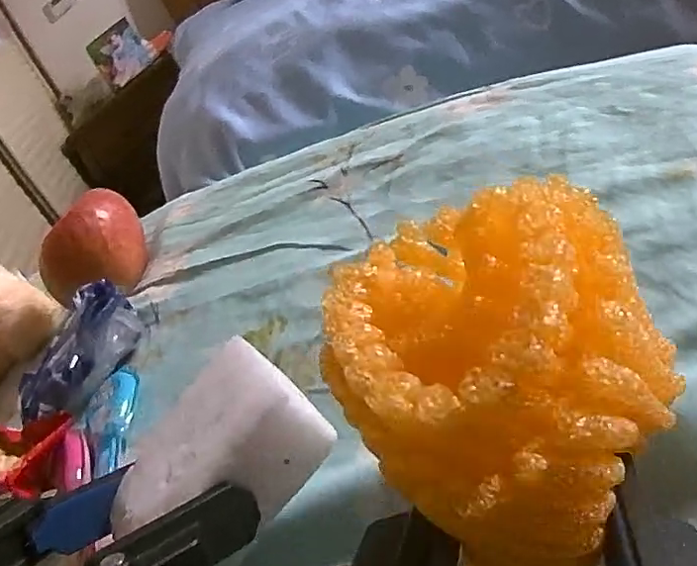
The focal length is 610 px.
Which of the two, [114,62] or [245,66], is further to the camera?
[114,62]

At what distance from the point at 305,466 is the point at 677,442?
10.2cm

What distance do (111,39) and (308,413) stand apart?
7.630ft

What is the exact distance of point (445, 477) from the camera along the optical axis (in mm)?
74

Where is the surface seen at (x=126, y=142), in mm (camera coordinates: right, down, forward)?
(-843, -504, 2115)

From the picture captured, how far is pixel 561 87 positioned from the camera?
0.310 m

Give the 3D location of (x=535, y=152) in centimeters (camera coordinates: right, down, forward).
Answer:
(8.5, -6.2, 27.3)

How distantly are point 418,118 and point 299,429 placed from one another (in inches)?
10.34

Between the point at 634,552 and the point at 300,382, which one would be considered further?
the point at 300,382

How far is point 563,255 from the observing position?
0.245ft

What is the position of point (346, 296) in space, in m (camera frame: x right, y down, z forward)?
(0.000, 0.002, 0.094)

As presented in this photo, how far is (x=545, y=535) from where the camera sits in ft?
0.250

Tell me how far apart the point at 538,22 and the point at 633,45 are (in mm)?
115

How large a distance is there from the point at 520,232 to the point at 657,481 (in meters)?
0.089

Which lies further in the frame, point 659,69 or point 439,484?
point 659,69

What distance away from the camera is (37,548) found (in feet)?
0.561

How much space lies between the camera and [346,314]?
0.091 m

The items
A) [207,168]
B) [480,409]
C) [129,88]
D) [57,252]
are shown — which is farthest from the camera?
[129,88]

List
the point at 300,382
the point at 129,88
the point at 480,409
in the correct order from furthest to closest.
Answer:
the point at 129,88
the point at 300,382
the point at 480,409

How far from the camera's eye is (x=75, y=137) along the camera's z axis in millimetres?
2068

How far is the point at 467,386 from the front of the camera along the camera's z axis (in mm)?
70

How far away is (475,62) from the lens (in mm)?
536
